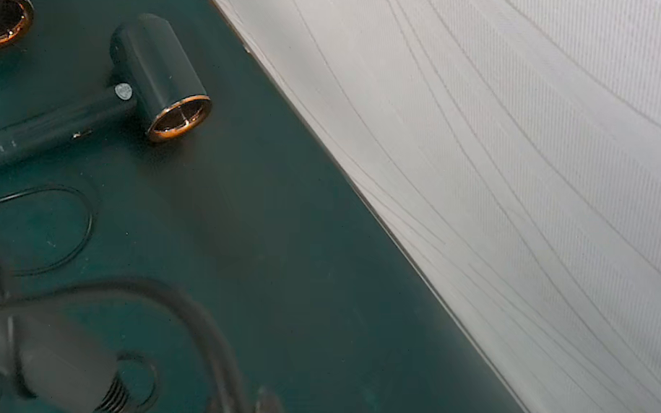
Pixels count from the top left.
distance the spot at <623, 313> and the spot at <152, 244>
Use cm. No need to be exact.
43
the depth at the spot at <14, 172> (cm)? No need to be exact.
43
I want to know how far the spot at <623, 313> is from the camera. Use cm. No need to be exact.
51
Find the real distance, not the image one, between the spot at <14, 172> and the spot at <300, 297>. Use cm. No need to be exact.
32
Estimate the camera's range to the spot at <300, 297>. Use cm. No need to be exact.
54
